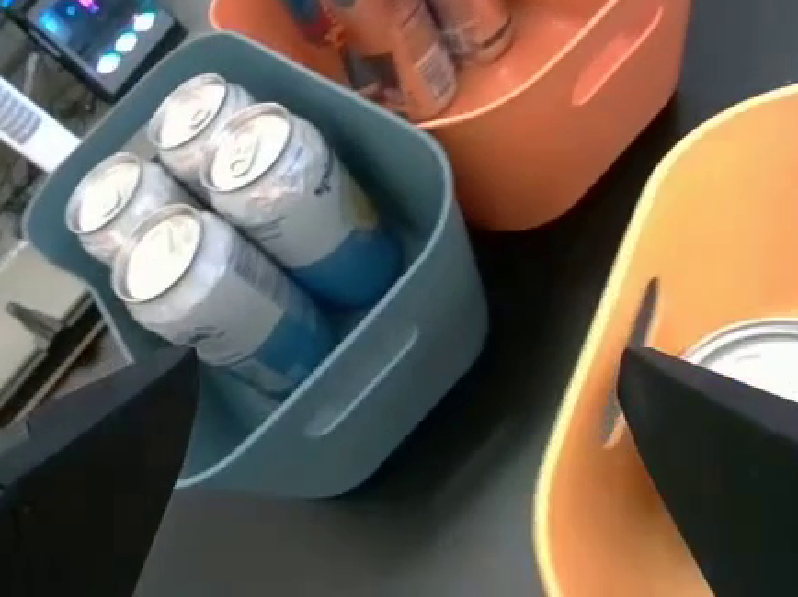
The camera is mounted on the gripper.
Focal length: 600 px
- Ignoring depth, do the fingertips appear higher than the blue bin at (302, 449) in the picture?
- Yes
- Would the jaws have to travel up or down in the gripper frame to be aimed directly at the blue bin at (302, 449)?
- Down
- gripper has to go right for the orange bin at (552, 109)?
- Yes
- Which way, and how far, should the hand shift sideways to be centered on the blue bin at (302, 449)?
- Left 3.2 cm
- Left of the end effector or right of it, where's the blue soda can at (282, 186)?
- Left
